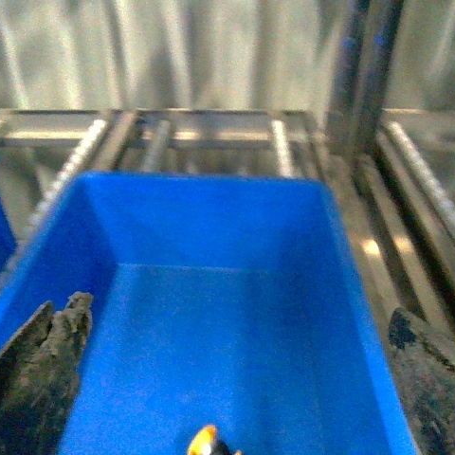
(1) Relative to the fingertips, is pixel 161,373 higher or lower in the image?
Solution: lower
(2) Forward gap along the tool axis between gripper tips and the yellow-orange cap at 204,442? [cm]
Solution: about 14.7 cm
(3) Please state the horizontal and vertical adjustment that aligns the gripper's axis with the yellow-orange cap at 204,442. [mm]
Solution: 11 mm left, 306 mm down
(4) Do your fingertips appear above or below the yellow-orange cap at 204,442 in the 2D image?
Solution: above
